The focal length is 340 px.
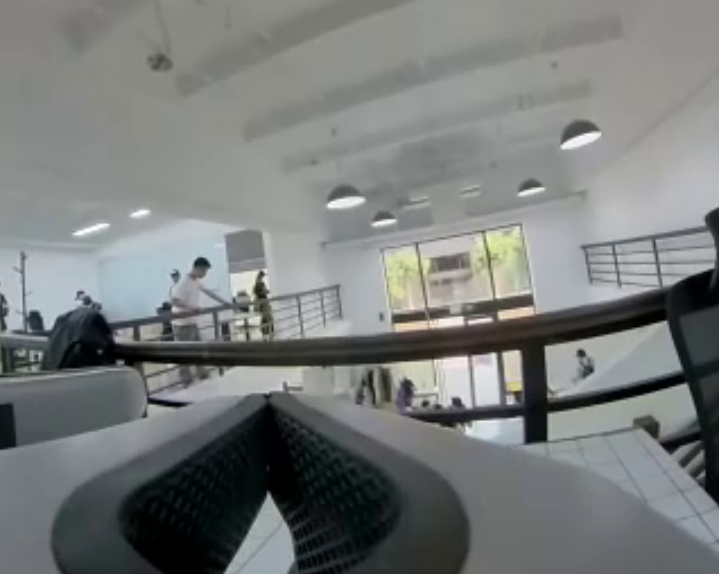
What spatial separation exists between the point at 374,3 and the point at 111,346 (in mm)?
3418

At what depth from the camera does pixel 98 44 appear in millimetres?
1884

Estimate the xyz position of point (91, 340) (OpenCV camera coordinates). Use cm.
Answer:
(-96.9, 24.2, 103.2)

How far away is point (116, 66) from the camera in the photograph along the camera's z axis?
234.0 cm

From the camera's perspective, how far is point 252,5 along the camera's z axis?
226.7 cm

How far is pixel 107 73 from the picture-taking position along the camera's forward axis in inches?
92.18

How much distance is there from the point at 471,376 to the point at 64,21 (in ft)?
23.809

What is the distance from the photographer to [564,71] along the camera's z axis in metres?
3.938

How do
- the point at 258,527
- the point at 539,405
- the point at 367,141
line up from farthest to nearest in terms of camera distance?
1. the point at 367,141
2. the point at 539,405
3. the point at 258,527

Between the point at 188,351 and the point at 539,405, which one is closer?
the point at 539,405

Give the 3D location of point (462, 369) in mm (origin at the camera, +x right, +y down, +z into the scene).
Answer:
(1839, 1475, 6276)

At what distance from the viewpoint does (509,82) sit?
409.0cm

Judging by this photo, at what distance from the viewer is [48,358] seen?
0.973 meters

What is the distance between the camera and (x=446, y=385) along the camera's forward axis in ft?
20.643

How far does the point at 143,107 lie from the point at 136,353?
3.434m

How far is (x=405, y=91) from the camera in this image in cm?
397.0

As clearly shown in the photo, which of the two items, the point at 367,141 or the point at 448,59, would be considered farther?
the point at 367,141

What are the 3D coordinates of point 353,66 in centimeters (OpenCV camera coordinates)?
(4.0, -255.0, 351.6)

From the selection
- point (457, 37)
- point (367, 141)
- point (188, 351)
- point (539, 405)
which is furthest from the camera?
point (367, 141)

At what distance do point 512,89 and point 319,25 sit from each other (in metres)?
2.994

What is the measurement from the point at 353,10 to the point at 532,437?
3.431 meters

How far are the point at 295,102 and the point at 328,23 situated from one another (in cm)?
149.2

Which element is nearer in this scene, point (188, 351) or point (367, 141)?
point (188, 351)
